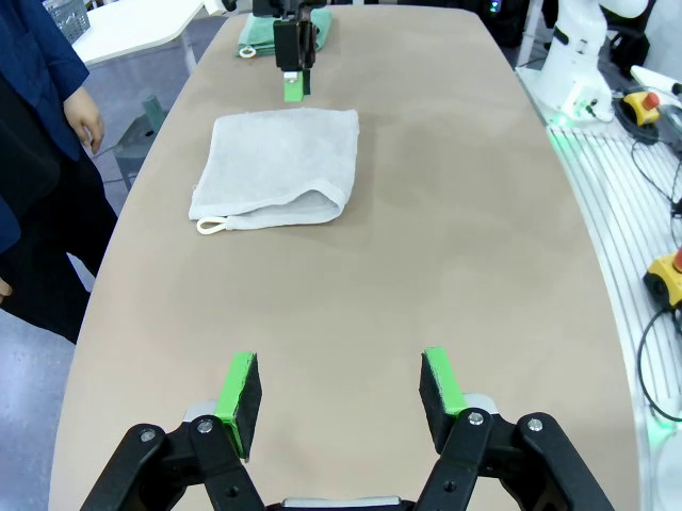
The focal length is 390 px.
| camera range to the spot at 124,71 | 2.453 metres |
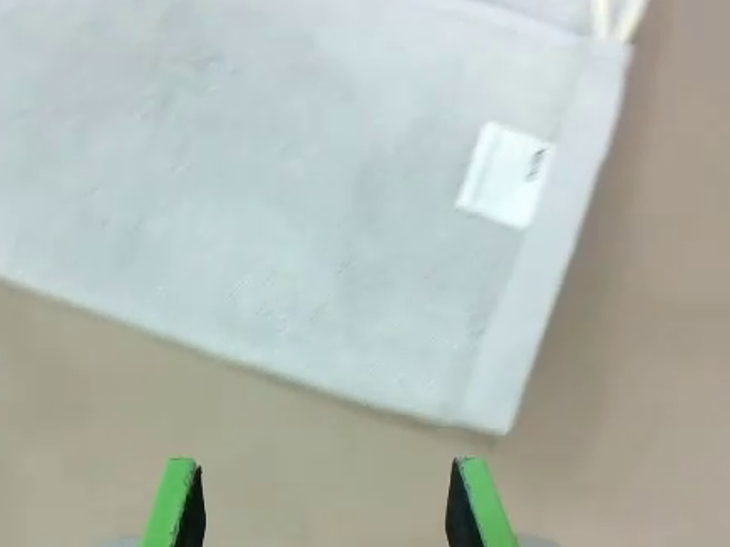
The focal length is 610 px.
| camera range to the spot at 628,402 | 0.227 metres |
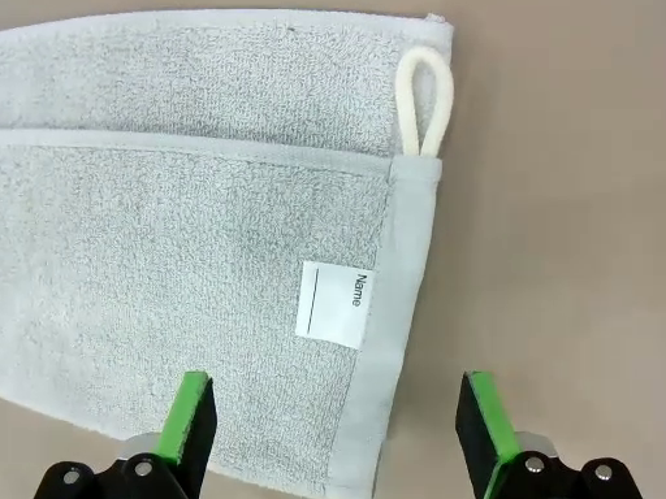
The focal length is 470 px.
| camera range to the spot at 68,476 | 0.084 metres |
